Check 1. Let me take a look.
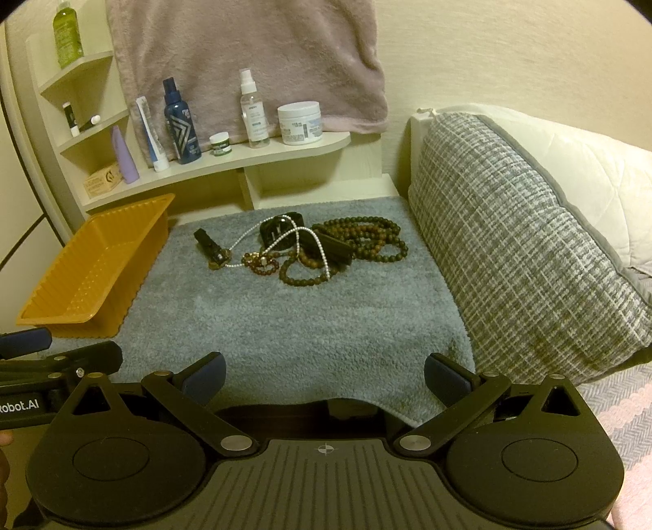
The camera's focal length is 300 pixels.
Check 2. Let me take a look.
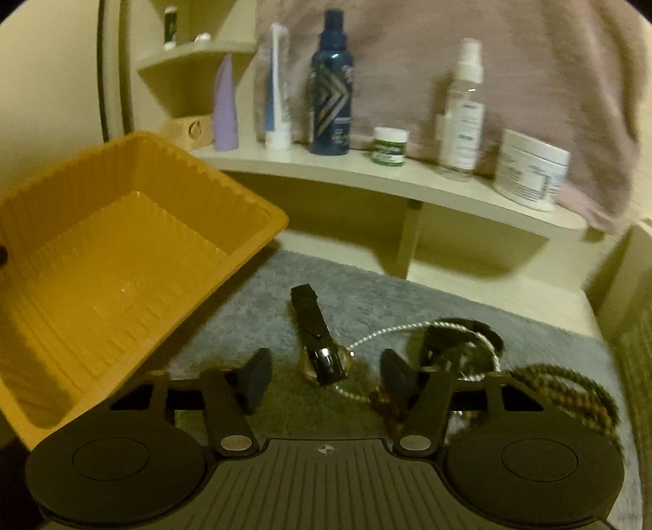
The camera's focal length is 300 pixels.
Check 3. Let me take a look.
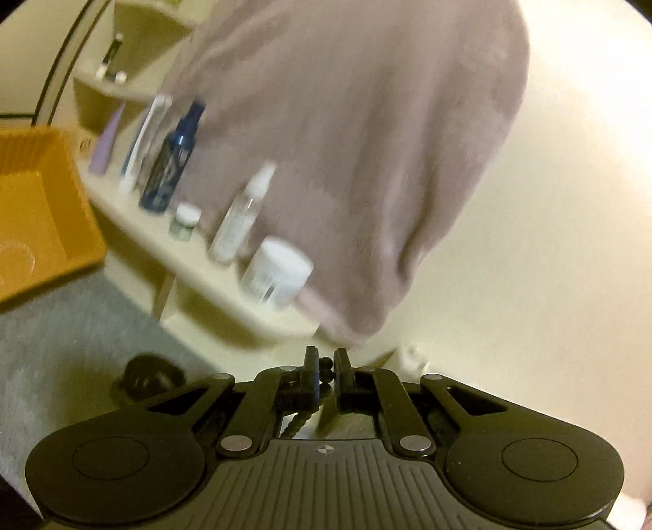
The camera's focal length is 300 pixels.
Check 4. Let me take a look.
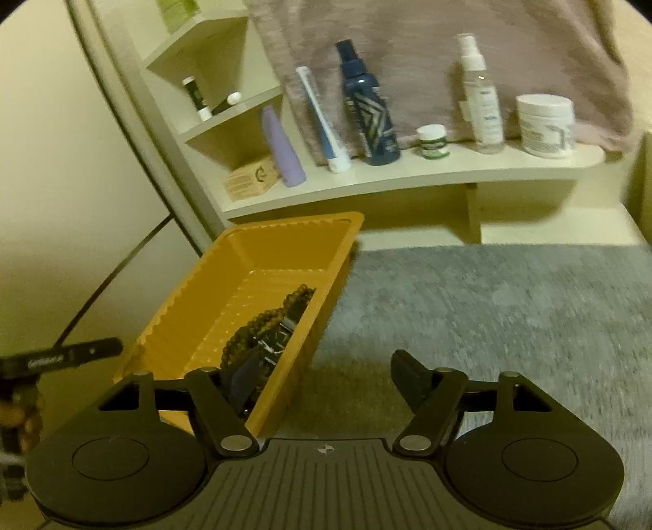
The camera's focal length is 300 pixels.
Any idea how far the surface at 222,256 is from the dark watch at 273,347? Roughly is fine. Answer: ~19 centimetres.
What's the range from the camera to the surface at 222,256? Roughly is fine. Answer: ~40 centimetres.
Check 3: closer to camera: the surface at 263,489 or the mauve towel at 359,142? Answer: The surface at 263,489.
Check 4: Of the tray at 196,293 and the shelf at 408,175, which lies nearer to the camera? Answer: The shelf.
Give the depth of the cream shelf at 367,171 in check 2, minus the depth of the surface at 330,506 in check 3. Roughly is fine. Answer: 20 centimetres.
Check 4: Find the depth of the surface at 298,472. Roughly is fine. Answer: ~5 centimetres.
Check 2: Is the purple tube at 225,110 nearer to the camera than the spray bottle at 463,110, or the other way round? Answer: The spray bottle.
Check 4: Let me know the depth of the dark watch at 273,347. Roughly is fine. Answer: ~26 centimetres.
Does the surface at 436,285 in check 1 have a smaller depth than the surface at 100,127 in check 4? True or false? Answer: True.
